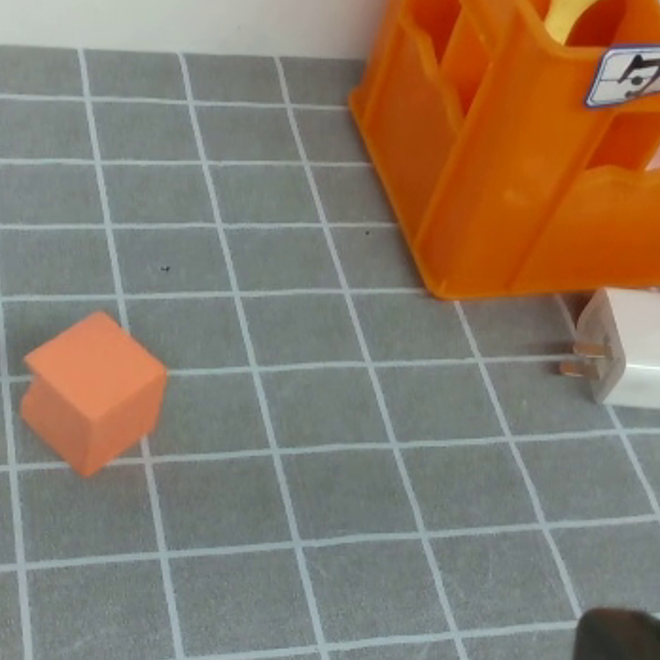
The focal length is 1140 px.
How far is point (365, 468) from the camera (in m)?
0.43
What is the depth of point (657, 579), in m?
0.43
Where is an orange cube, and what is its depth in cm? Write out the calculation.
Pixel: (95, 396)
Opposite edges: (43, 439), (138, 344)
Span in pixels = sqrt((138 - 43)^2 + (439 - 344)^2) = 134 px
True span: about 4.9 cm
Depth = focal length * true span / span in pixels = 1140 * 4.9 / 134 = 41.7 cm
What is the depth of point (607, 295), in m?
0.47
